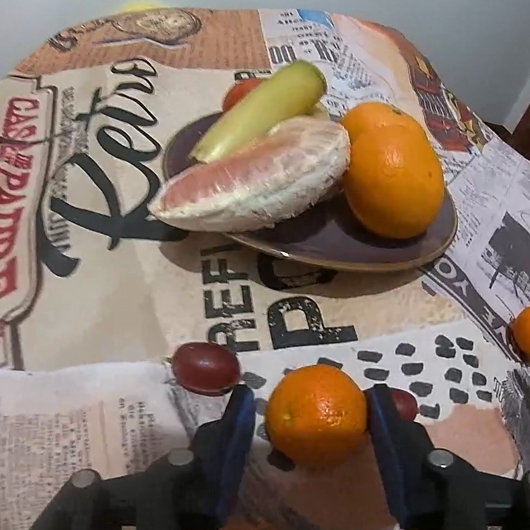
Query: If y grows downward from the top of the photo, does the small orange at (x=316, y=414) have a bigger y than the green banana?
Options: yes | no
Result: yes
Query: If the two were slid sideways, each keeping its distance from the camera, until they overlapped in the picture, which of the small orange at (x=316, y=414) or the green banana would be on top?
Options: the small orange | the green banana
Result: the small orange
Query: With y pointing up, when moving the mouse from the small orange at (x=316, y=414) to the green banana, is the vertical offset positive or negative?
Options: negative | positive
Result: positive
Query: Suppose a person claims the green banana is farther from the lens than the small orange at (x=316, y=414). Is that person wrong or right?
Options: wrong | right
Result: right
